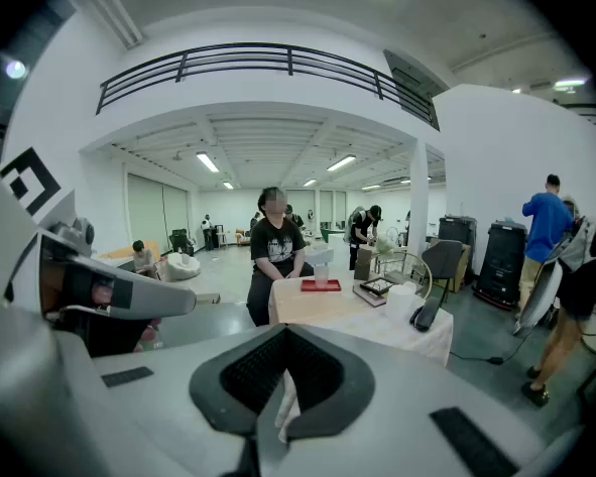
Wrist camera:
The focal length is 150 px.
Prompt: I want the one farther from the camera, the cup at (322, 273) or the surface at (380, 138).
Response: The surface at (380, 138).

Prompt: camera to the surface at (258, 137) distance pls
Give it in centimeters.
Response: 254.8 cm.

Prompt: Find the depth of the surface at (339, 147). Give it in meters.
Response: 3.176 m.

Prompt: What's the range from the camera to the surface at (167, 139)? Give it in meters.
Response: 1.872 m.

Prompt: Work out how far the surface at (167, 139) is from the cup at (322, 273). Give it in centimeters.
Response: 325.1 cm.

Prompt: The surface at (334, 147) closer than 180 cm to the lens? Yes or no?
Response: No.

